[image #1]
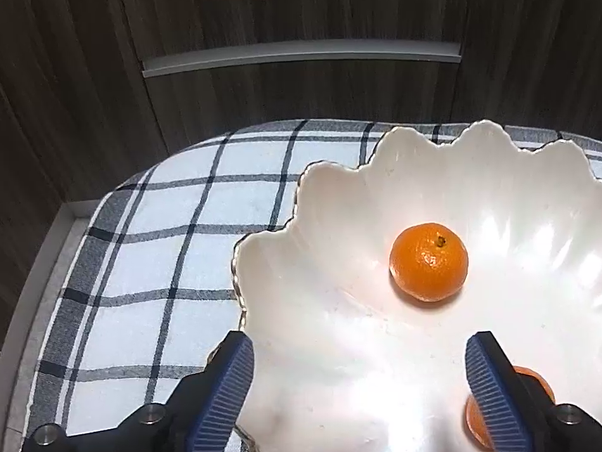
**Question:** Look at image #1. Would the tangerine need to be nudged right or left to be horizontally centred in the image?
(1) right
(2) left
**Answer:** 2

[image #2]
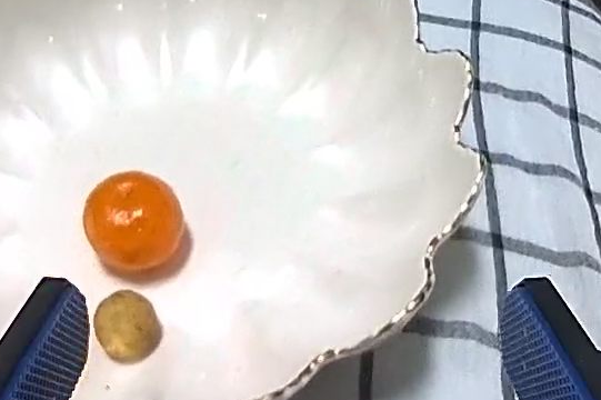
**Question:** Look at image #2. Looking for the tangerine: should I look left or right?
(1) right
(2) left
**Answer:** 2

